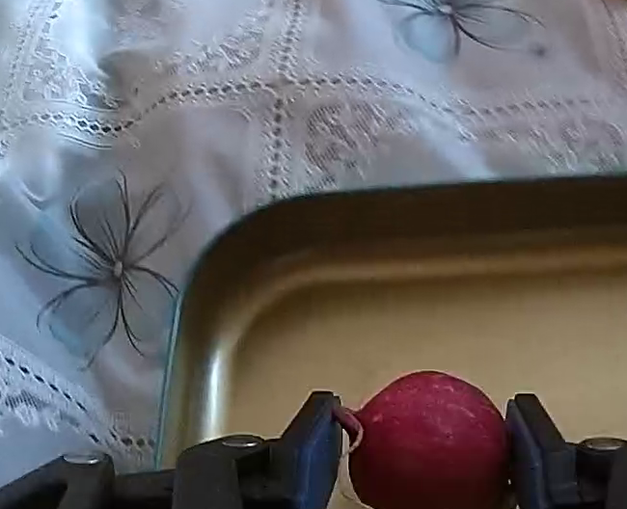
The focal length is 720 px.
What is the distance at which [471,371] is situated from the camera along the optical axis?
206mm

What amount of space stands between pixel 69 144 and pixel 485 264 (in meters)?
0.17

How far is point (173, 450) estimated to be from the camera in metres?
0.18

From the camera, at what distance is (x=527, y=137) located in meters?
0.24

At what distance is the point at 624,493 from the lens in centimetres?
8.3

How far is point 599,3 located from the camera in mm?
270

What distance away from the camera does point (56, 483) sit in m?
0.09

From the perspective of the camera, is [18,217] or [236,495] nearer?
[236,495]

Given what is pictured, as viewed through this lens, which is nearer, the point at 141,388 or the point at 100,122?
the point at 141,388

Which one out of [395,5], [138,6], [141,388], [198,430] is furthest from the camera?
[138,6]

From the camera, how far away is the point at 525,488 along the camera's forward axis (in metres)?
0.11

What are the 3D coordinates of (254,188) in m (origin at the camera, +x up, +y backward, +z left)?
(0.022, -0.240, 0.020)

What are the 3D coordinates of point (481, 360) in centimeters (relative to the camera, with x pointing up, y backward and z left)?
(-3.1, -20.8, -4.9)

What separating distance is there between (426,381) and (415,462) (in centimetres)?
1.8

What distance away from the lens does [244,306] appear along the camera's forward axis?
22.3cm

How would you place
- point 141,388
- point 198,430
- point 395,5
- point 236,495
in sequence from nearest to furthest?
point 236,495 → point 198,430 → point 141,388 → point 395,5

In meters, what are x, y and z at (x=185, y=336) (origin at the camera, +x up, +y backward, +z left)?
(-0.023, -0.197, 0.036)

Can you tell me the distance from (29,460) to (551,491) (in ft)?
0.47

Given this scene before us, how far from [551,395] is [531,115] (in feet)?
0.35

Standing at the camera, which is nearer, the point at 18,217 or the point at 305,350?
the point at 305,350

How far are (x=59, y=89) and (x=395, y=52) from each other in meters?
0.14

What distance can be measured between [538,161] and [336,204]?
3.08 inches

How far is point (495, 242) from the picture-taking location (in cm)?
21.8
